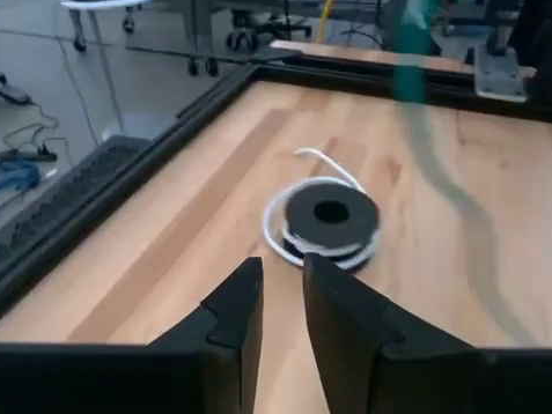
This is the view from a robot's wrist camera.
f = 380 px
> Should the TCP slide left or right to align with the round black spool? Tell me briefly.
Relative to the end effector, the round black spool falls on the right.
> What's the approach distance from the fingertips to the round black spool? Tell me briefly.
The approach-axis offset between the TCP and the round black spool is 16.5 centimetres.
